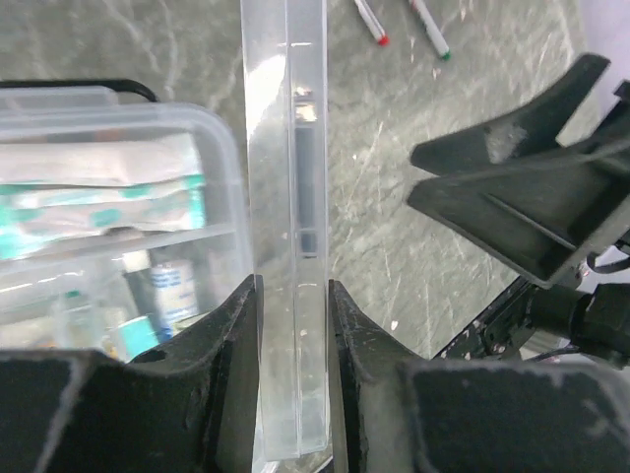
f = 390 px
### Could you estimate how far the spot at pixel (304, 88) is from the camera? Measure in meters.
0.122 m

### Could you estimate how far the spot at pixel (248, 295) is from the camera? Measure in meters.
0.118 m

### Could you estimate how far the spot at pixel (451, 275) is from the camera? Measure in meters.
0.442 m

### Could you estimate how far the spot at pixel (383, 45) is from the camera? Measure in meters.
0.362 m

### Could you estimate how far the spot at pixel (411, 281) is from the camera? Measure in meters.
0.415 m

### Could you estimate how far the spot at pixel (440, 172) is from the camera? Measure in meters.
0.265 m

